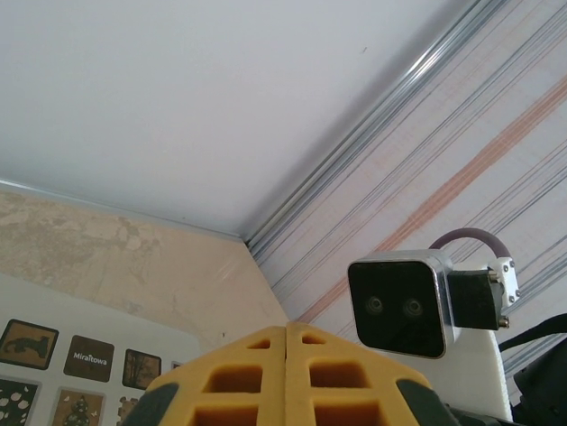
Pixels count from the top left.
Roughly how far is point (x=556, y=47) from point (x=452, y=299) in the actual scene? Round it. Write numbers in words. Thirty-one inches
the depth at point (x=556, y=47)? Round it. Write numbers in words. Twenty-seven inches
Give me the range from the camera to point (x=452, y=299). Round it. Write numbers in words. Six inches
Please verify whether the lens is less than 18 inches from point (x=260, y=89). No
What distance is point (x=519, y=133) from the camera at? Round it. Write numbers in words. Twenty-seven inches
the depth at point (x=324, y=247)? Round it. Write numbers in words. Thirty-three inches
Estimate how far from the lens point (x=440, y=314) is. Round it. Write numbers in words. Six inches
